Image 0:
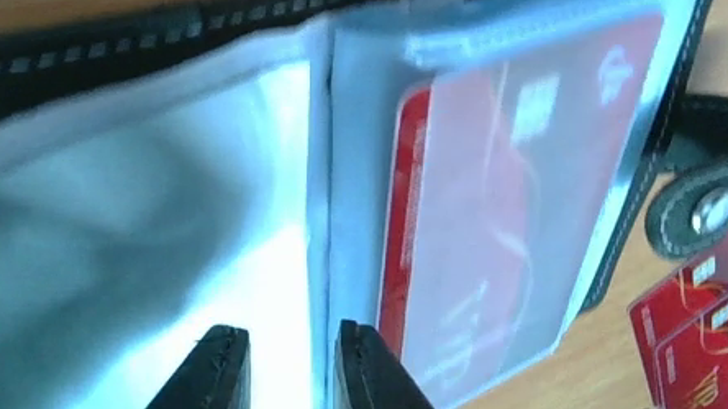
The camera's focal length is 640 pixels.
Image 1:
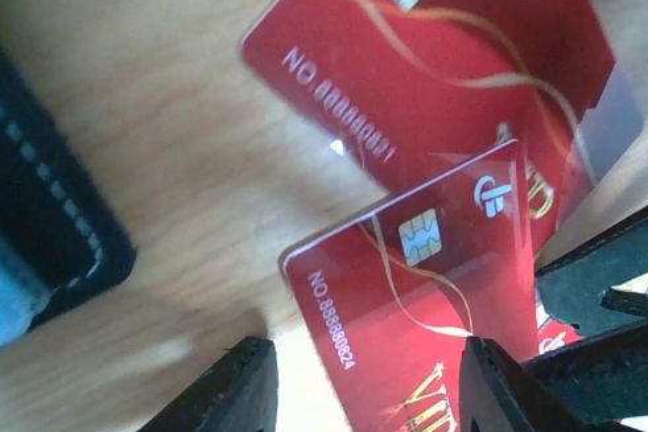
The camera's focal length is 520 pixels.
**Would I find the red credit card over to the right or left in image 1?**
right

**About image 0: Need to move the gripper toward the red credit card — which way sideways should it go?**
right

